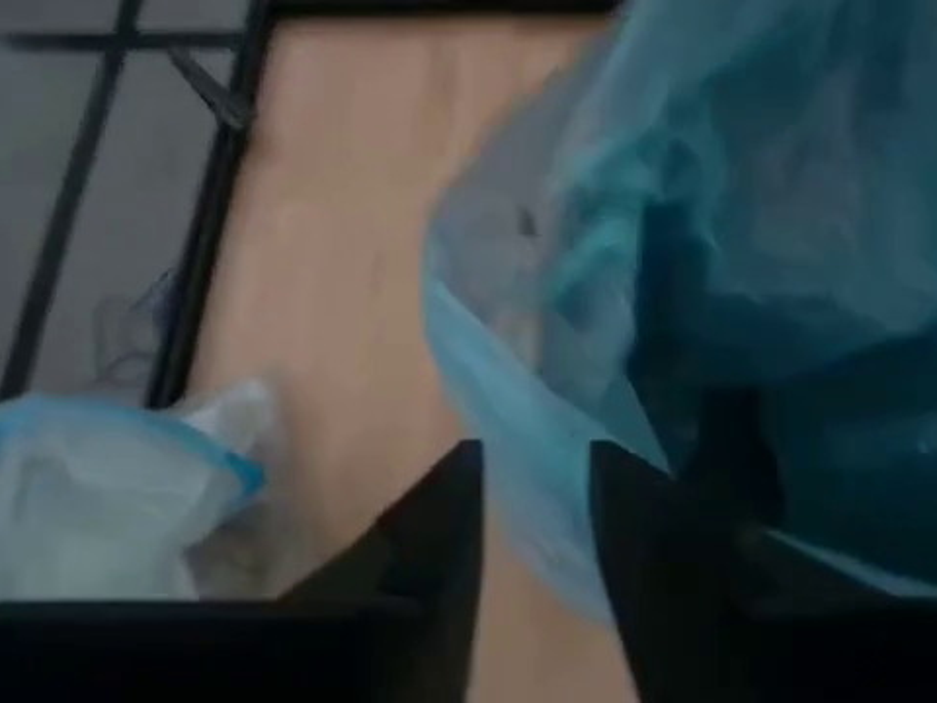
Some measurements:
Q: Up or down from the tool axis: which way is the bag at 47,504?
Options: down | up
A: down
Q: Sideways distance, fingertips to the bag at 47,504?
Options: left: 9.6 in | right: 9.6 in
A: left: 9.6 in
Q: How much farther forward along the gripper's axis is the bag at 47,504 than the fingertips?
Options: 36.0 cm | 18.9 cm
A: 18.9 cm
